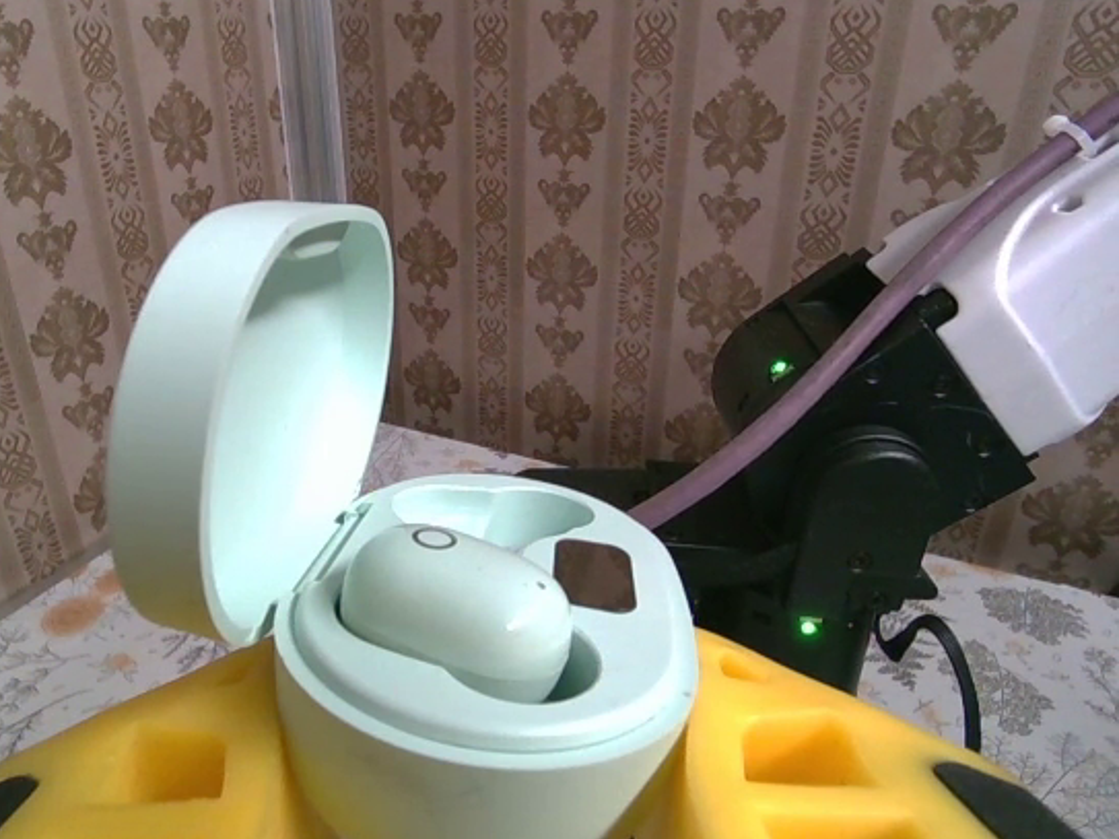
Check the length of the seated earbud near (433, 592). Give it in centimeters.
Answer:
2.1 centimeters
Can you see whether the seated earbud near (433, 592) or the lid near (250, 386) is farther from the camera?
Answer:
the lid
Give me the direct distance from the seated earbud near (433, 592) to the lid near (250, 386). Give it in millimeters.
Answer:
35 millimeters
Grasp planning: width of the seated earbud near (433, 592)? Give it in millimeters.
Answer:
12 millimeters
